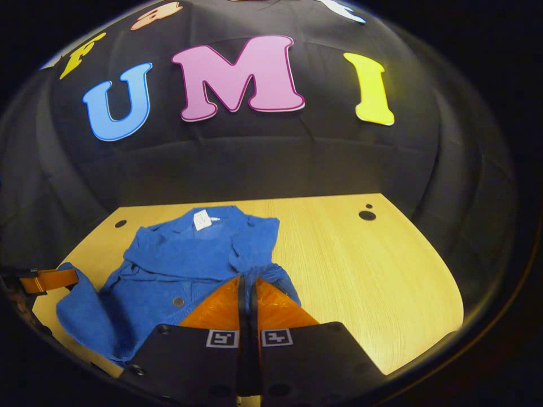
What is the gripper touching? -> It appears to be at the edge of the blue garment, though I can't tell for sure whether it's gripping it.
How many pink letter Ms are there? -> There is one pink letter M.
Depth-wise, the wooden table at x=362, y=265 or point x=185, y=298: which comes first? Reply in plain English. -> Of the two, the wooden table at x=362, y=265 and point x=185, y=298, the one nearest the camera is point x=185, y=298.
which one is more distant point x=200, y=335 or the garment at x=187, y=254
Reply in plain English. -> As for point x=200, y=335 and the garment at x=187, y=254, the farther away is the garment at x=187, y=254.
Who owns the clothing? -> I can't tell from the photo who owns it.
